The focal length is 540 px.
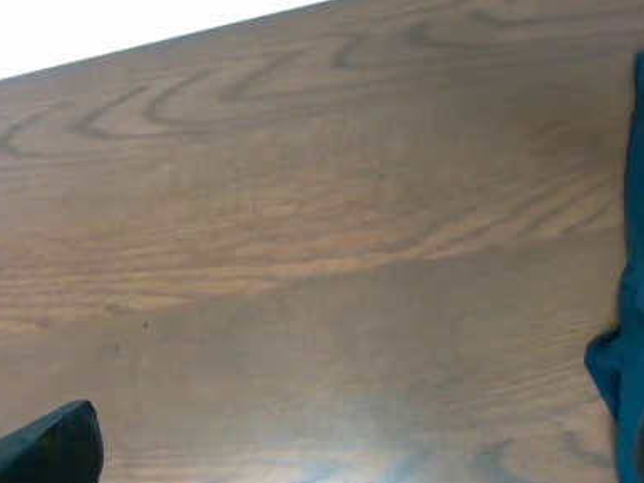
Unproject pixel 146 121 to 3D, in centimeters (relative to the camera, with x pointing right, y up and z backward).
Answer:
(-21.2, 14.6, -67.8)

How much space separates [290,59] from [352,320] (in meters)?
0.326

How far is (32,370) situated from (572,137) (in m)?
0.628

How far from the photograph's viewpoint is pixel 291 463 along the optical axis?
0.515 m

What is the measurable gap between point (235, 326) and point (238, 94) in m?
0.279

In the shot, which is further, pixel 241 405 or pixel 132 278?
pixel 132 278

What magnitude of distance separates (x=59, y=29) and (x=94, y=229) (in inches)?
9.70

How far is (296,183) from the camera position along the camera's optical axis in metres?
0.604

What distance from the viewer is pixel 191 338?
57.8cm

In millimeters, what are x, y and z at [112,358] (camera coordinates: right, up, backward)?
(-220, -124, -593)

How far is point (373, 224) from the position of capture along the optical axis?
0.569 metres

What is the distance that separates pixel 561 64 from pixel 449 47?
0.125 metres

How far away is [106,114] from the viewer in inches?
27.39

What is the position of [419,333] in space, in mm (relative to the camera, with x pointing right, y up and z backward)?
(95, -90, -523)

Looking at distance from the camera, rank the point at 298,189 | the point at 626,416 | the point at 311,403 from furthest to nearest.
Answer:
the point at 298,189 > the point at 311,403 > the point at 626,416

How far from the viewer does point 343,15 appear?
2.163 feet

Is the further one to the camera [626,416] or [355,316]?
[355,316]

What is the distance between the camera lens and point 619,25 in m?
0.571

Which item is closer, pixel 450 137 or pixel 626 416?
pixel 626 416

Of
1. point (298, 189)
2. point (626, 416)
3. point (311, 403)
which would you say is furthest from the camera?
point (298, 189)

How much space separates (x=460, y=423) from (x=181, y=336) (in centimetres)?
29.7

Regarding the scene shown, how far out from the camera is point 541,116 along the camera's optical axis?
1.841ft

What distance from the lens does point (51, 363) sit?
608 mm
